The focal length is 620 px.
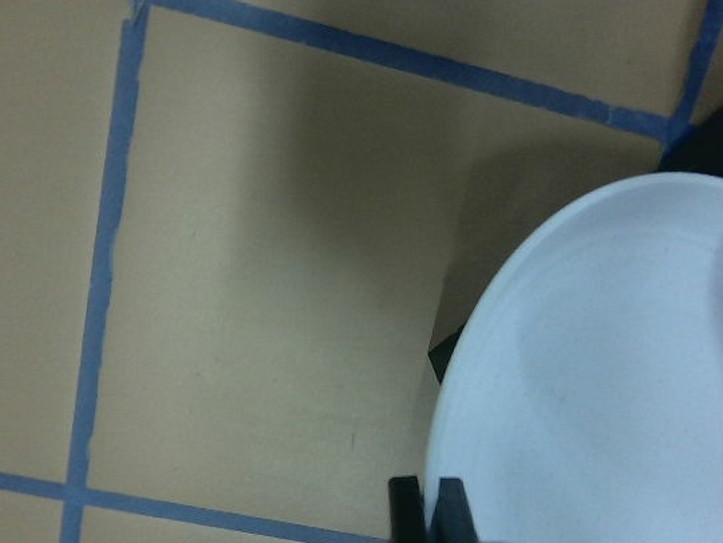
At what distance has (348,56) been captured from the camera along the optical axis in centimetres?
26.6

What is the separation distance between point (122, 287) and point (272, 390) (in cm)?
8.3

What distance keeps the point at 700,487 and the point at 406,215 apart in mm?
159

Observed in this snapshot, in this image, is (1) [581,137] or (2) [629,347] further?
(1) [581,137]

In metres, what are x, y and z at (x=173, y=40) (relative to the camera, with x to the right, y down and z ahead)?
(-0.078, -0.095, 0.262)

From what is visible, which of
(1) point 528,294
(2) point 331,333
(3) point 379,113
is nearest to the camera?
(1) point 528,294

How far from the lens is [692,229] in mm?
203

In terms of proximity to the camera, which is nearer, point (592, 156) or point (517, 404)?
point (517, 404)

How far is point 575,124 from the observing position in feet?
0.900

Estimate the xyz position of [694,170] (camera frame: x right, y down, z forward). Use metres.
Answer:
(0.145, -0.044, 0.268)

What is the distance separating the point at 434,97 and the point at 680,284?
0.127 meters

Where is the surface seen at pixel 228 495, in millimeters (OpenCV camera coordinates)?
(-66, 112, 308)

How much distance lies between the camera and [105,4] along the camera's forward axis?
0.849 ft

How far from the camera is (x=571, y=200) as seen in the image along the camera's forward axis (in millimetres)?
281

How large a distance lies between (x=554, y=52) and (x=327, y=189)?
0.114m

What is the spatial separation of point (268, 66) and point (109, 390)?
6.53 inches

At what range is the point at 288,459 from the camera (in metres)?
0.305

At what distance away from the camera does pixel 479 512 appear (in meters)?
0.186

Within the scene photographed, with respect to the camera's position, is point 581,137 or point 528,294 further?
point 581,137

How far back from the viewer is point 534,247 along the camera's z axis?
18.5cm

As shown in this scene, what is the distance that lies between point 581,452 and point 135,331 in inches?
7.85

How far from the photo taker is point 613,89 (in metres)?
0.272

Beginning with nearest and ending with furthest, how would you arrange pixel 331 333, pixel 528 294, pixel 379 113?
pixel 528 294 → pixel 379 113 → pixel 331 333
